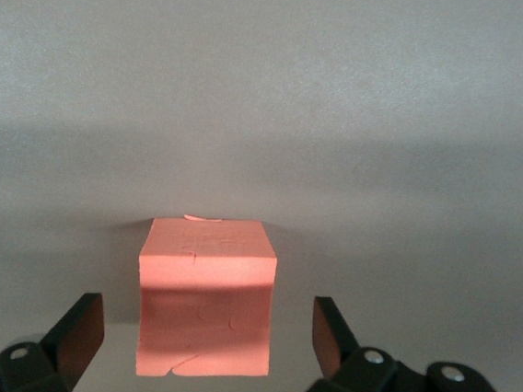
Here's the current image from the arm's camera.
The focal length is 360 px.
Input: How far must the fingertips go to be at the pinkish-red block? Tell me briefly.
Output: Around 2.7 centimetres, I'd say.
